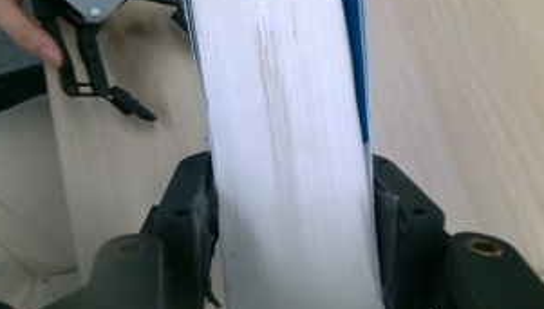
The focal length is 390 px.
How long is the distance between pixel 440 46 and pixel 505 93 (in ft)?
0.221

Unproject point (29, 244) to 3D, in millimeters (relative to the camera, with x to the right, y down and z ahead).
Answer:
(-252, 94, 388)

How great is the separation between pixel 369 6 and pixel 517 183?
0.196 meters

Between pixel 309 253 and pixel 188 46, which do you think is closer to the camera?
pixel 309 253

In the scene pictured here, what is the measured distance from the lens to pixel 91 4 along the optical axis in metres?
0.233

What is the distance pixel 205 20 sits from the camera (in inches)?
3.62

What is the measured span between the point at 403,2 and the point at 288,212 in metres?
0.335

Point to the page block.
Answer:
[284,179]

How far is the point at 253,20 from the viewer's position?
9.1cm

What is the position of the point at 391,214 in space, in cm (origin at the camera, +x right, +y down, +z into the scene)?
(2.5, 1.2, 8.3)

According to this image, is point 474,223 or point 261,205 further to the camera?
point 474,223

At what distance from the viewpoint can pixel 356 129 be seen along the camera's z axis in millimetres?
89

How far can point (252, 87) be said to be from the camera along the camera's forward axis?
0.296 ft

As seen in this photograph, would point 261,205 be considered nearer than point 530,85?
Yes

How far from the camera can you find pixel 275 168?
88 millimetres

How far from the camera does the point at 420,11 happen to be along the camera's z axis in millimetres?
362

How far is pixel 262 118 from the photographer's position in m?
0.090

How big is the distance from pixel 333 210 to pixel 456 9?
34.5 centimetres
